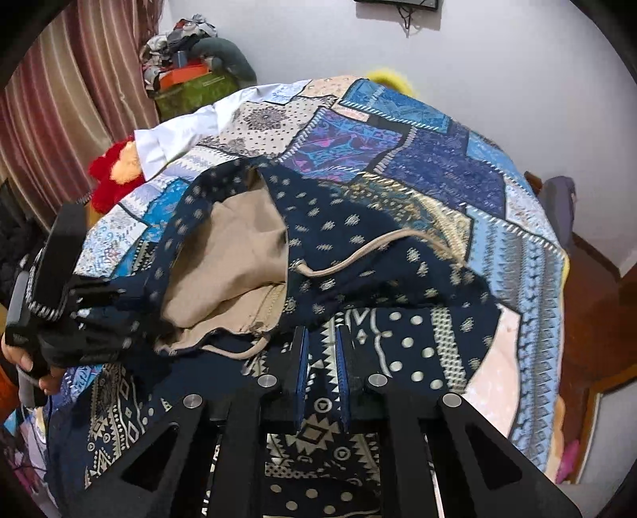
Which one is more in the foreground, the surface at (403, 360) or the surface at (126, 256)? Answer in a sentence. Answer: The surface at (403, 360) is closest.
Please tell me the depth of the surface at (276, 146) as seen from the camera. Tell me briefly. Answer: Roughly 0.445 m.
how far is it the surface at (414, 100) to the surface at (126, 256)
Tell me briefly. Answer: About 0.717 m, straight-line.
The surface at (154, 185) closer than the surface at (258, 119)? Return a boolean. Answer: True
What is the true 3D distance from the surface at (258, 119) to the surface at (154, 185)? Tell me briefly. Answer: Roughly 0.276 m in a straight line.
